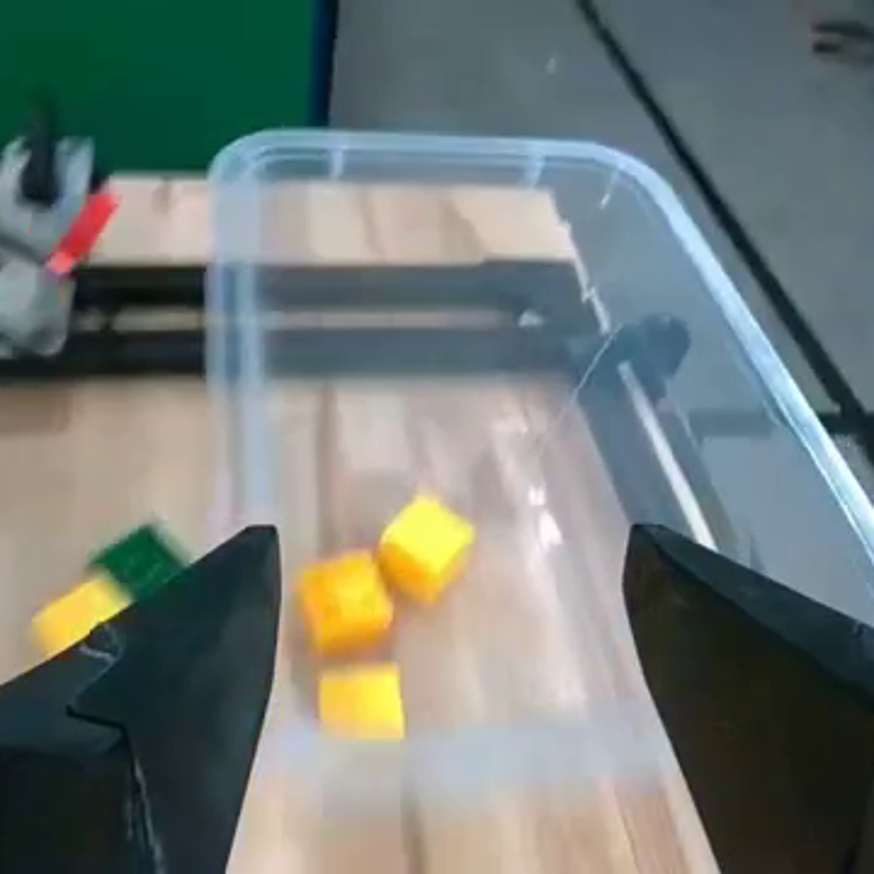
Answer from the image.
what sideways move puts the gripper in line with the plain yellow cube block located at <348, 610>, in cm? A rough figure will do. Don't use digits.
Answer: Left three centimetres.
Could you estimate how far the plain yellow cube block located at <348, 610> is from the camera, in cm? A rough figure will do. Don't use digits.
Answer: Thirty-two centimetres.
